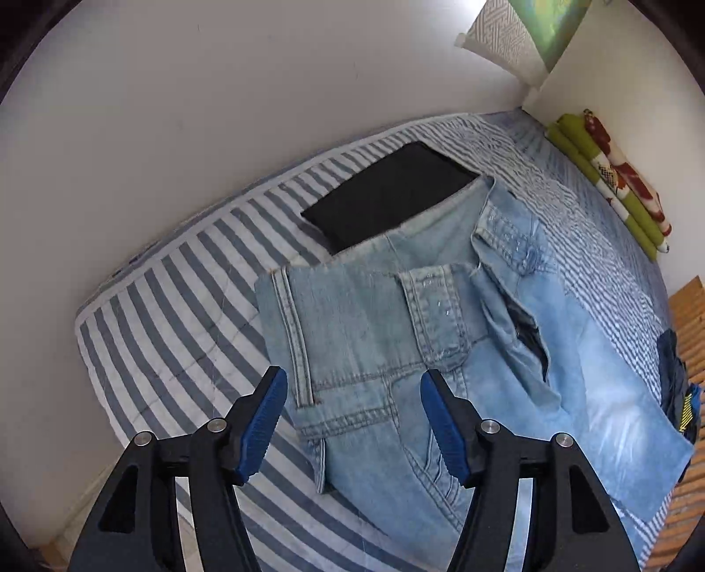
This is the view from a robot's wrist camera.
Query: In this picture, how far from the camera is the black flat rectangle seen at (388, 196)?
Result: About 0.273 metres.
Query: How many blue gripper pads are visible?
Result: Two pads
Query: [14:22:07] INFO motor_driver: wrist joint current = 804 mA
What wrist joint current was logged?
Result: The logged wrist joint current was 804 mA.
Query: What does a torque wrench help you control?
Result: It helps you control how tightly a bolt or nut is turned.
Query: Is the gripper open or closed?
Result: It is open
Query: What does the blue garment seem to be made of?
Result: Denim
